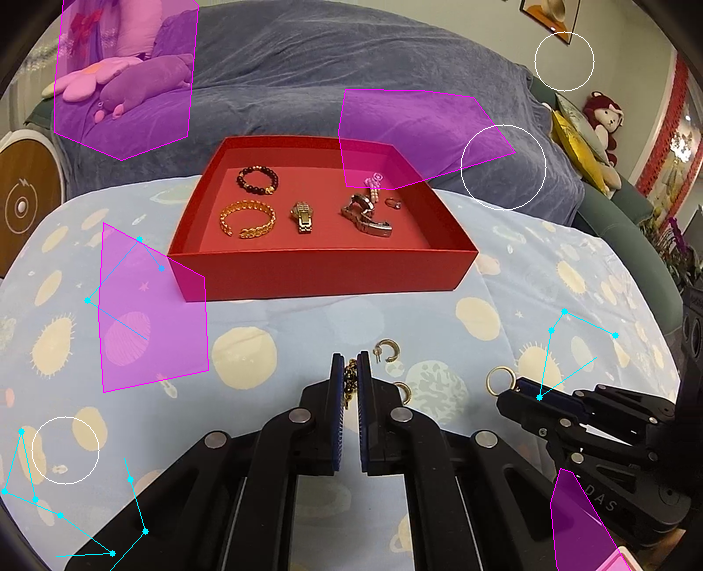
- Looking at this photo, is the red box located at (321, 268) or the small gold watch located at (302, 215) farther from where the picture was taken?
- The small gold watch.
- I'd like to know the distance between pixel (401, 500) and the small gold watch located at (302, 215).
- ~253 mm.
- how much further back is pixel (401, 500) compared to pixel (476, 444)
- ~65 mm.
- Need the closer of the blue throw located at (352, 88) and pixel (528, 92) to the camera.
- The blue throw located at (352, 88).
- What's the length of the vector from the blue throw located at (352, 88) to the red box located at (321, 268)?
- ~983 mm.
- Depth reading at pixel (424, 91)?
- ~888 mm.
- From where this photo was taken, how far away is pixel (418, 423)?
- ~75 mm.
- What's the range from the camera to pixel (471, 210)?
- ~356 mm.
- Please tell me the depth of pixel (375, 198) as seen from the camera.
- ~318 mm.
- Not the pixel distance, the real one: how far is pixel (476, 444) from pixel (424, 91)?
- ~1255 mm.
